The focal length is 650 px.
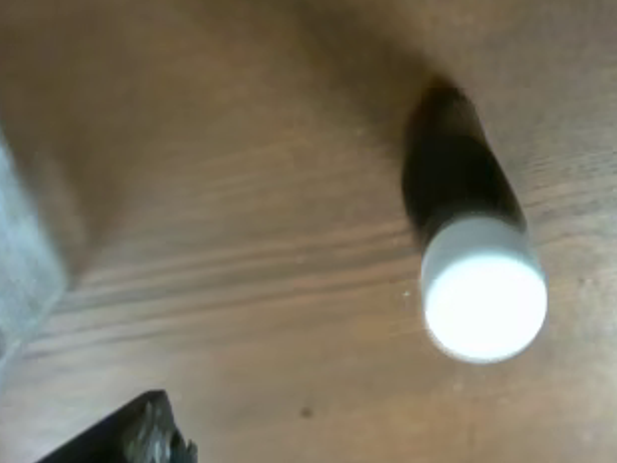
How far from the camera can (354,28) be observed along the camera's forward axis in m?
0.235

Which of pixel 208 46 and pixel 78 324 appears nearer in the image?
pixel 208 46

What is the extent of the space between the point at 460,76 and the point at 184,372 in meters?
0.183

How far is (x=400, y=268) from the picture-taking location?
276mm

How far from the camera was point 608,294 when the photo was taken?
0.268 m

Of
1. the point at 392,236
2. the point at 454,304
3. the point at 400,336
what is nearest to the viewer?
the point at 454,304

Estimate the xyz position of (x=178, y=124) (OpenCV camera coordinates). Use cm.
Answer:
(-4.9, -4.2, 26.2)

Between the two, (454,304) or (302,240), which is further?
(302,240)

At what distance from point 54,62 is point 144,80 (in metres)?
0.034

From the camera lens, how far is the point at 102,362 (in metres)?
0.317

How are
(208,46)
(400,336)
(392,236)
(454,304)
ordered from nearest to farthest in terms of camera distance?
(454,304) < (208,46) < (392,236) < (400,336)

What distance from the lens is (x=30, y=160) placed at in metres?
0.276

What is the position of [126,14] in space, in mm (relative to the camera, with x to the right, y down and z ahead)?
(-65, -80, 246)

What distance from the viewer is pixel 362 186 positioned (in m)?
0.262

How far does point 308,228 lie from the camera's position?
10.76 inches

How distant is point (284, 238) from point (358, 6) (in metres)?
0.100

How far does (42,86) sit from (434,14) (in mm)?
151

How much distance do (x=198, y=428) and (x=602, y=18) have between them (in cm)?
25.7

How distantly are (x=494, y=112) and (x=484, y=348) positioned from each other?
0.392 feet

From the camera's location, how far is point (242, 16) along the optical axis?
0.240m

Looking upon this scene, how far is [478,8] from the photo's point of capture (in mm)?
225

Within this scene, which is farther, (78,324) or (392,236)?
(78,324)

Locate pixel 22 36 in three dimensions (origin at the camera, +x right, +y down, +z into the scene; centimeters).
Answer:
(-10.4, -7.3, 25.5)
